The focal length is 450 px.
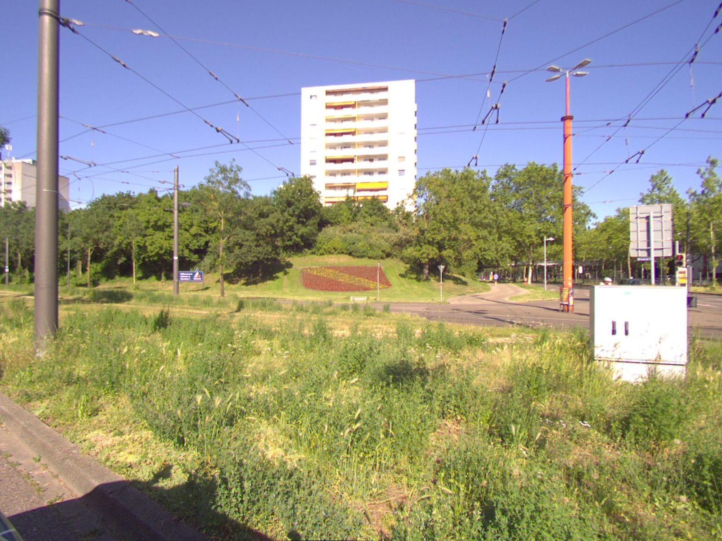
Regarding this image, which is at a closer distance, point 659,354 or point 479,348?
point 659,354

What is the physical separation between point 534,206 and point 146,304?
63862 mm

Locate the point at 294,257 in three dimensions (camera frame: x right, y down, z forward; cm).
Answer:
(-812, -150, 5400)

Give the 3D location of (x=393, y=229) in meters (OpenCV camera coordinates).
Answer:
(4.22, -5.26, 59.34)

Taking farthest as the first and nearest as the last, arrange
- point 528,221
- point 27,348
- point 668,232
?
point 528,221, point 668,232, point 27,348

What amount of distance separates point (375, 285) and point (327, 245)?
11.2 m

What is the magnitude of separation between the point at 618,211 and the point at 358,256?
42983mm

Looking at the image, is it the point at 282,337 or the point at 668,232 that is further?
the point at 668,232

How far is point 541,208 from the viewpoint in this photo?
69.8 meters

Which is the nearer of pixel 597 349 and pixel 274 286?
pixel 597 349

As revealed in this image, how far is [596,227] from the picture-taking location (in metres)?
80.5

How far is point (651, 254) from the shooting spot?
3056 centimetres

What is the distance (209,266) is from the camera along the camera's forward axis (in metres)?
46.4

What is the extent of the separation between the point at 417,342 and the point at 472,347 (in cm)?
123

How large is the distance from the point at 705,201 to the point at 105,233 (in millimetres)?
56858

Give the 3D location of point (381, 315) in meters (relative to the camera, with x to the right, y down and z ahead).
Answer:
(0.78, 1.71, 17.71)

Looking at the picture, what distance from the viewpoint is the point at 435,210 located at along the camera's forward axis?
50.3 meters

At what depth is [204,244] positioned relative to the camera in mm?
53833

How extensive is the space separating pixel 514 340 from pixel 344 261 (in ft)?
137

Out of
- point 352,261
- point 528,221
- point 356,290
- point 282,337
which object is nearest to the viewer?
point 282,337

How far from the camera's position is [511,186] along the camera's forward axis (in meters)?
76.4

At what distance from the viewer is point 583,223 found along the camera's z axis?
69.0 metres

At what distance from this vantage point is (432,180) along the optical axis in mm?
47171
